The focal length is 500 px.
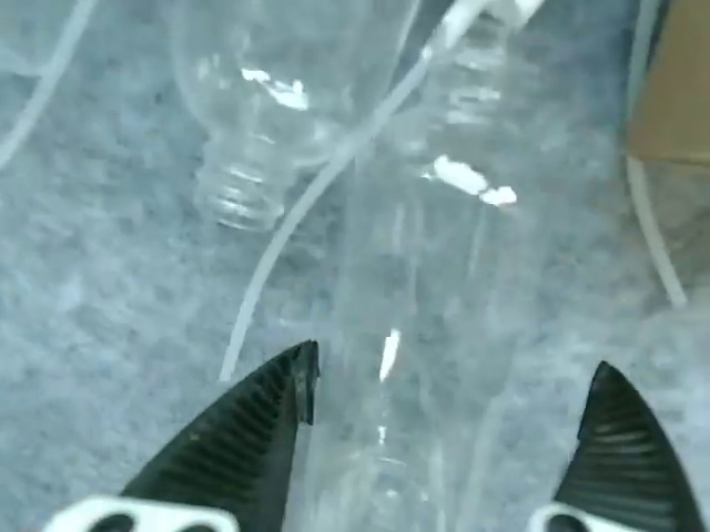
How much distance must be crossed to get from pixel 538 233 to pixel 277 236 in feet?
0.215

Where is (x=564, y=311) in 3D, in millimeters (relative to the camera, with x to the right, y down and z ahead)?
(49, 11, 126)

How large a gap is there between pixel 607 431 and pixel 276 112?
0.100 meters

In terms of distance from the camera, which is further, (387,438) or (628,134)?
(387,438)

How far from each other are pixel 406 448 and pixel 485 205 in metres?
0.072

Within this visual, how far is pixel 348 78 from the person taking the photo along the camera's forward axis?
0.387 feet

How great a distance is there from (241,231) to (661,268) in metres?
0.105

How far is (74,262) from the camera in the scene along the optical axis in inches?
5.50

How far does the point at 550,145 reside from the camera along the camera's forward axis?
0.116m

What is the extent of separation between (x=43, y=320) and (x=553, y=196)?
14.5cm

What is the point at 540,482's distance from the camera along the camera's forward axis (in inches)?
5.47

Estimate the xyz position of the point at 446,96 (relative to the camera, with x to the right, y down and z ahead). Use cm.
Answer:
(1.8, -3.9, 11.6)

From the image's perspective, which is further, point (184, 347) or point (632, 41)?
point (184, 347)

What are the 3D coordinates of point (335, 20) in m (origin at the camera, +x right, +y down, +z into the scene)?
(-0.008, -0.056, 0.115)

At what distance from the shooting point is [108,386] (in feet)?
0.489

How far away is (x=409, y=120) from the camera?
11.9 centimetres

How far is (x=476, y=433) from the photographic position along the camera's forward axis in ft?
0.452

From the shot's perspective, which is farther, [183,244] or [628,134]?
[183,244]

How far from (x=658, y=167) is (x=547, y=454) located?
7.9 cm

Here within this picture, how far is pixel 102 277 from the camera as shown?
0.140 m

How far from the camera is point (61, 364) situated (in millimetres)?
149
